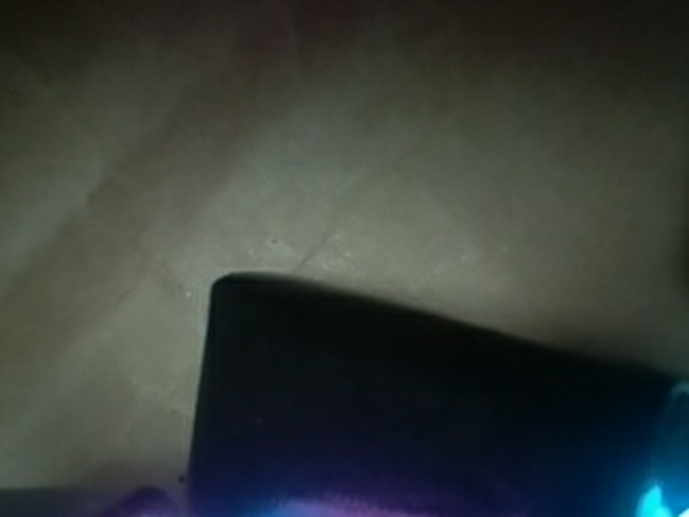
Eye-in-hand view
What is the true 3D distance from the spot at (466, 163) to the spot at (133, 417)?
~4.5 centimeters
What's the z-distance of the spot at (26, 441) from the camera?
~7.9 centimeters
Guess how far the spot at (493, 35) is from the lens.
~7.3 centimeters
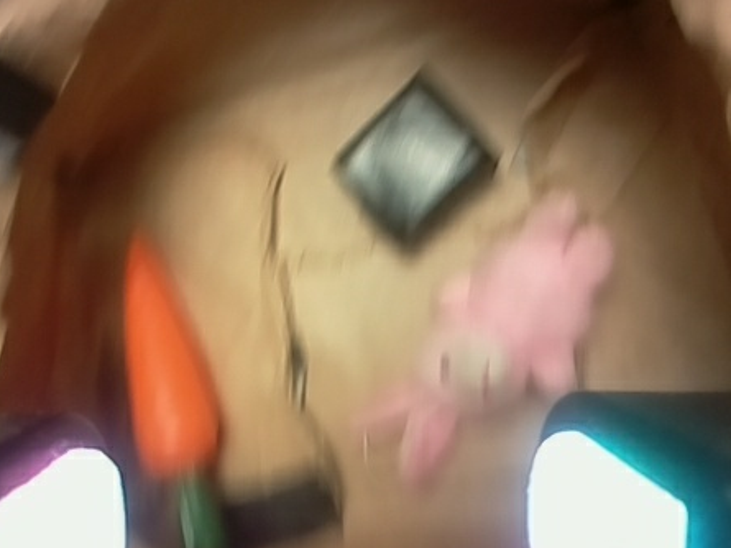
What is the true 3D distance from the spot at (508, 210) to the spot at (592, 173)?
~3.2 centimeters
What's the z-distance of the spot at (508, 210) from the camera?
~20.4 centimeters
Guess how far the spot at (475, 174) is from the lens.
~20.7 centimeters
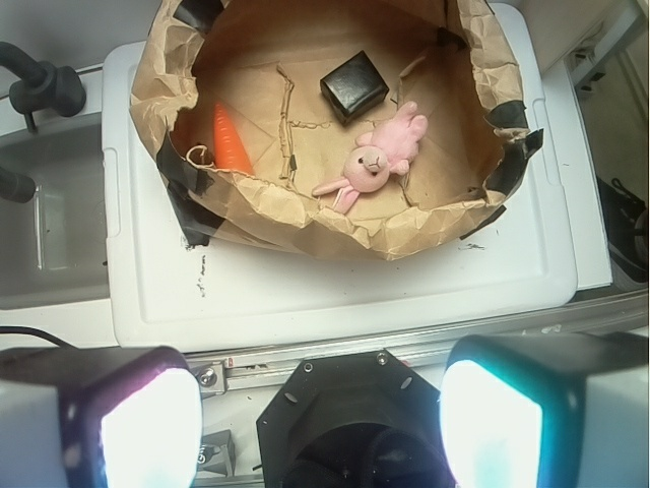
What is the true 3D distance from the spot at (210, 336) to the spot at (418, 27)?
~33.6 centimeters
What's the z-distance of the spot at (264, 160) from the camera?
~29.6 centimeters
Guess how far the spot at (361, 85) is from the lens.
~28.8 centimeters
